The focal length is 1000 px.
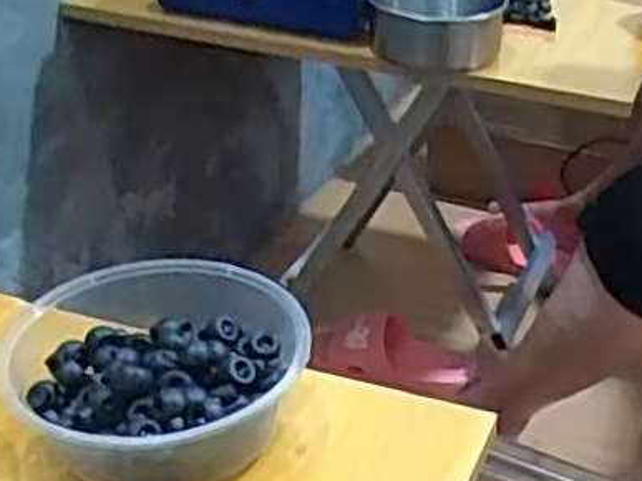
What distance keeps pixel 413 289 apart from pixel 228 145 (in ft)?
1.082

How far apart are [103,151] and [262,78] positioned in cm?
31.0

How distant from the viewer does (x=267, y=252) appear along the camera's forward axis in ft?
5.572

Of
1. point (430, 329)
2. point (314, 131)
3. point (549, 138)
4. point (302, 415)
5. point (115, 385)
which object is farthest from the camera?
point (314, 131)

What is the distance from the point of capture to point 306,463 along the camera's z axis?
1.656 feet

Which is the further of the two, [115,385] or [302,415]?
[302,415]

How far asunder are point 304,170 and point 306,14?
2.468 ft

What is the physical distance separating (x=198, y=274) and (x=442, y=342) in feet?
2.806

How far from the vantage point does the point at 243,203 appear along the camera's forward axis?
5.068 ft

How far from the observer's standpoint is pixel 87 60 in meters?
1.159

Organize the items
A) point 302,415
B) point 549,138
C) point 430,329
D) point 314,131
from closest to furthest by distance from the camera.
1. point 302,415
2. point 430,329
3. point 549,138
4. point 314,131

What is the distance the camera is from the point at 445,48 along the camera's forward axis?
2.988 feet

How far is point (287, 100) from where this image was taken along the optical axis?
1555mm

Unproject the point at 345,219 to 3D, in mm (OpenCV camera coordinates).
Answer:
(46, -35, 1787)

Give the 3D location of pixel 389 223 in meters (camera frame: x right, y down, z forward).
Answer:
(0.111, -0.027, 1.623)

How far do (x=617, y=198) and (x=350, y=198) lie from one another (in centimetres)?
88.6

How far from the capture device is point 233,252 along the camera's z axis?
63.05 inches

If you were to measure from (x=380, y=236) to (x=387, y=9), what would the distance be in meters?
0.748

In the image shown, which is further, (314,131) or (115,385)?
(314,131)

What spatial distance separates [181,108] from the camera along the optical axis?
4.349 feet

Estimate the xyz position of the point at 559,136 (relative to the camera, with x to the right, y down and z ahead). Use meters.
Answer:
(0.366, -0.160, 1.525)

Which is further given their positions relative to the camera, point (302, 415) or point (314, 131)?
point (314, 131)

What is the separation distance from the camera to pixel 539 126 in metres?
1.510
